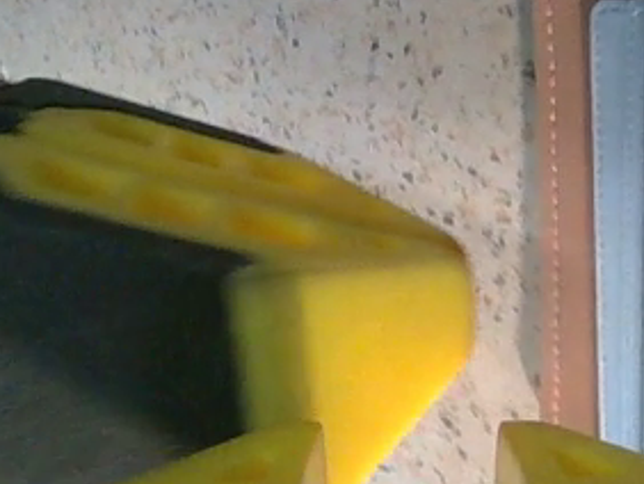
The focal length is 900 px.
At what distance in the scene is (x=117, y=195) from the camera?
104 mm

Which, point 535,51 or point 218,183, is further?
point 535,51

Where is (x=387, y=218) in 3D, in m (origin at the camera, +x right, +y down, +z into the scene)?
(0.009, -0.003, 0.122)

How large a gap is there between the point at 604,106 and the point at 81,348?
3.37 inches

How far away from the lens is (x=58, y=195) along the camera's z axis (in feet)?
0.325

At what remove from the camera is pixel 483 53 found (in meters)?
0.157

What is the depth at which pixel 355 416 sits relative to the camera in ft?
0.339

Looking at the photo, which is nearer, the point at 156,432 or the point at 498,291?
the point at 156,432

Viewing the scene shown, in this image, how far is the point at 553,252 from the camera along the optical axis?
6.34 inches

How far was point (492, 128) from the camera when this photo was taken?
0.531ft

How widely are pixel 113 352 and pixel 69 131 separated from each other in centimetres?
4.0

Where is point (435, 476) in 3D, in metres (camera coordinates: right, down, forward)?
(0.027, 0.055, 0.216)

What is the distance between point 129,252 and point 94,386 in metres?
0.015

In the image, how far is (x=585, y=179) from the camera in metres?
0.147

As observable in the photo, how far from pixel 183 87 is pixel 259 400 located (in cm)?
16.3

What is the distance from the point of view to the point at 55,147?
113 mm

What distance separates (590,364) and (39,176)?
104 mm

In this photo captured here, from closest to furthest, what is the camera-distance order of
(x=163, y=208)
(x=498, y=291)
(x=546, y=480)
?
1. (x=546, y=480)
2. (x=163, y=208)
3. (x=498, y=291)

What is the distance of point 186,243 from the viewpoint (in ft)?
0.312

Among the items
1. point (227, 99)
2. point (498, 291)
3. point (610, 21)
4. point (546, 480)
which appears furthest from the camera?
point (227, 99)

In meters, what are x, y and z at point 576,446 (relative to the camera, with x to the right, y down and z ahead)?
(0.023, 0.019, 0.083)

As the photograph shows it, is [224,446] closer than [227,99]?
Yes

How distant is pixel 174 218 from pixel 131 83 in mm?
174
